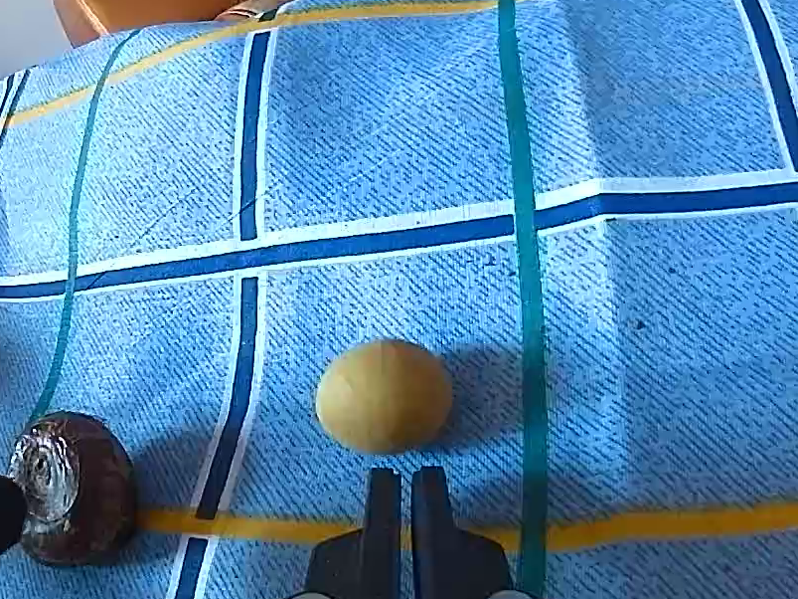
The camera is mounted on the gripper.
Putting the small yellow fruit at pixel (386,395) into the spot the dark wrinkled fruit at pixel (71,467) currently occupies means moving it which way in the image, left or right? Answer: Left.
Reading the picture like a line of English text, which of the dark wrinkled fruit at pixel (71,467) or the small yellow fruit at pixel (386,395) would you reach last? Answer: The small yellow fruit.
